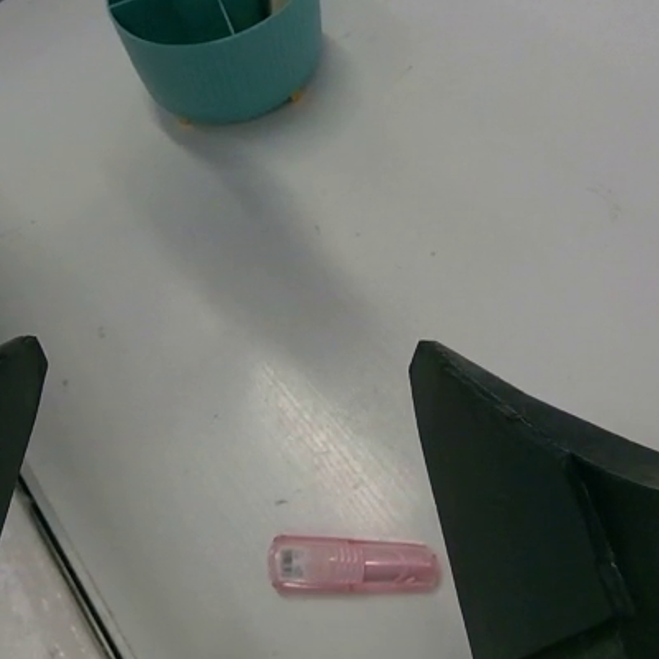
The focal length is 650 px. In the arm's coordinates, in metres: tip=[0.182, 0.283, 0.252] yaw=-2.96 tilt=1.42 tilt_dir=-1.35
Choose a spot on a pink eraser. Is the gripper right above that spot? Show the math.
Pink eraser: pixel (305, 564)
Spot straight below the gripper: (335, 532)
Error right in the picture ≈ -0.016 m
Error up in the picture ≈ -0.016 m
Picture right, in the arm's axes = (cos(yaw), sin(yaw)) = (cos(-2.96), sin(-2.96)) = (-0.984, -0.181)
Picture up, in the arm's axes = (-sin(yaw), cos(yaw)) = (0.181, -0.984)
Move = error right × picture right + error up × picture up = -0.016 × (-0.984, -0.181) + (-0.016) × (0.181, -0.984) = (0.013, 0.019) m
Target = tip + move = (0.182, 0.283) + (0.013, 0.019) = (0.195, 0.302) m
Distance to move = √(0.013² + 0.019²) = 0.023 m
Lined up (within 0.02 m)? 0.023 ≥ 0.02, so no
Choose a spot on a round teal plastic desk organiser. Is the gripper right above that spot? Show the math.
Round teal plastic desk organiser: pixel (218, 61)
Spot straight below the gripper: (335, 532)
Error right in the picture ≈ -0.051 m
Error up in the picture ≈ 0.278 m
Picture right, in the arm's axes = (cos(yaw), sin(yaw)) = (cos(-2.96), sin(-2.96)) = (-0.984, -0.181)
Picture up, in the arm's axes = (-sin(yaw), cos(yaw)) = (0.181, -0.984)
Move = error right × picture right + error up × picture up = -0.051 × (-0.984, -0.181) + 0.278 × (0.181, -0.984) = (0.101, -0.264) m
Target = tip + move = (0.182, 0.283) + (0.101, -0.264) = (0.283, 0.019) m
Distance to move = √(0.101² + (-0.264)²) = 0.283 m
Lined up (within 0.02 m)? 0.283 ≥ 0.02, so no
